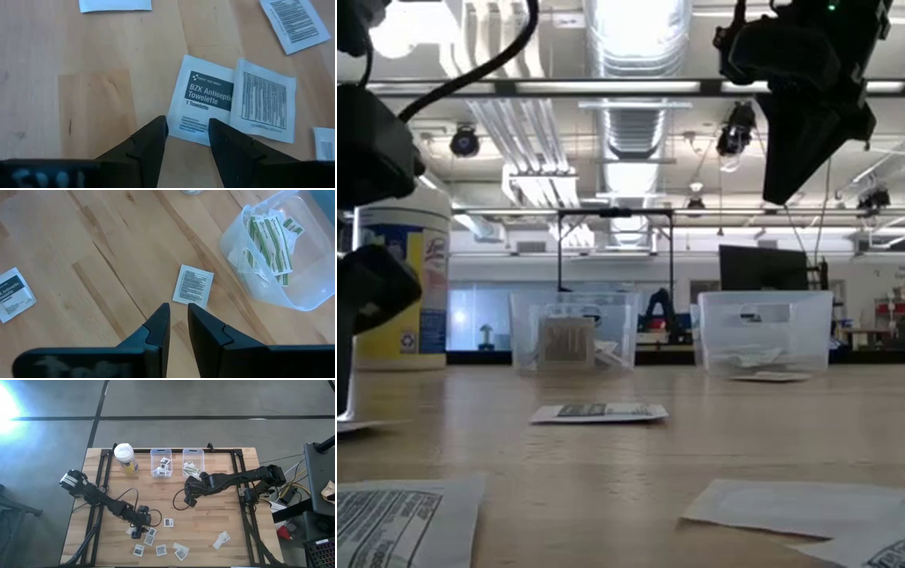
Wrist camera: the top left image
> Must the end effector translate rightward to align with the white towelette packet at x=206, y=102? Yes or no?
yes
> Compute the depth of the white towelette packet at x=206, y=102 in camera coordinates. (Unit: cm) Tell me briefly.
11.6 cm from the camera.
